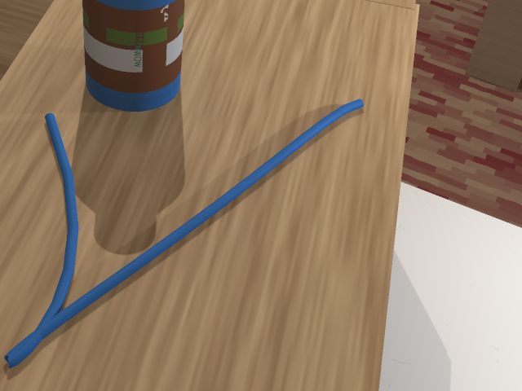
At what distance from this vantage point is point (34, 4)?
765 mm

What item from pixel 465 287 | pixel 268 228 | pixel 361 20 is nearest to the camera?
pixel 268 228

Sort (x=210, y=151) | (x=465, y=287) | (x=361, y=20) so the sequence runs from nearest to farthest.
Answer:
(x=210, y=151) → (x=361, y=20) → (x=465, y=287)

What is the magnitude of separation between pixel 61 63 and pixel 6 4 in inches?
8.64

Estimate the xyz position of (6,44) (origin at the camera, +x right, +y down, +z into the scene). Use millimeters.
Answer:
(-230, -136, 806)

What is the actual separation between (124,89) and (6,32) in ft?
0.965

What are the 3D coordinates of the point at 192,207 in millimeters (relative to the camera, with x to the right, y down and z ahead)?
(-39, 7, 509)

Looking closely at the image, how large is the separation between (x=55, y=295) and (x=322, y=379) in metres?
0.139

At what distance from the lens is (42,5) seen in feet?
2.501

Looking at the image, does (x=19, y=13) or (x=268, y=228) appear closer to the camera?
(x=268, y=228)

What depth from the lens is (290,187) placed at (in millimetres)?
529

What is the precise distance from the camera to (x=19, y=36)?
0.794 meters

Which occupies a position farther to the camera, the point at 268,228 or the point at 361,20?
the point at 361,20

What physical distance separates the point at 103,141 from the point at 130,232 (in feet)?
0.252

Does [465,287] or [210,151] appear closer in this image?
[210,151]

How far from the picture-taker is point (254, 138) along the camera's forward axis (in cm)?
55.8

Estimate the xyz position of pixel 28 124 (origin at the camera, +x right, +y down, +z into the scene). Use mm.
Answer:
(-142, -43, 545)

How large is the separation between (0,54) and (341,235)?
1.466 ft

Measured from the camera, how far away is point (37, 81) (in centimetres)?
57.4

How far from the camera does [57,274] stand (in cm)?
46.5

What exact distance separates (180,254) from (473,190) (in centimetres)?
140.6

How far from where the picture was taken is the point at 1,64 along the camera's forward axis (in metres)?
0.824

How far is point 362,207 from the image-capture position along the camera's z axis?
52.4cm
